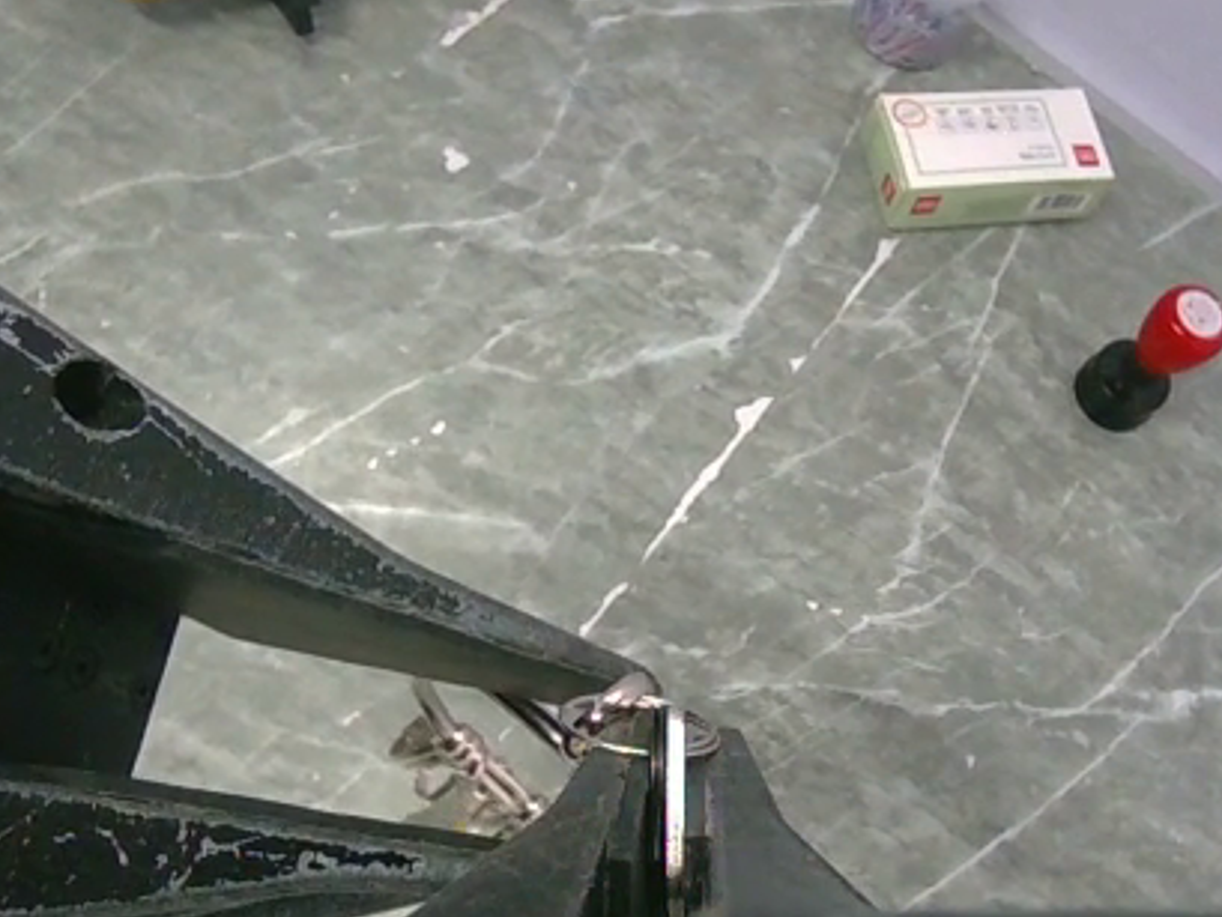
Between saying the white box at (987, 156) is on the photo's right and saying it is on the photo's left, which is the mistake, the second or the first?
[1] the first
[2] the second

2

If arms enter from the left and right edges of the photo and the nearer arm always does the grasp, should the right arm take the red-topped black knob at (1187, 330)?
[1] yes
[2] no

1

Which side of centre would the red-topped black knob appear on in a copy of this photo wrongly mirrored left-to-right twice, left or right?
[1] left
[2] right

2

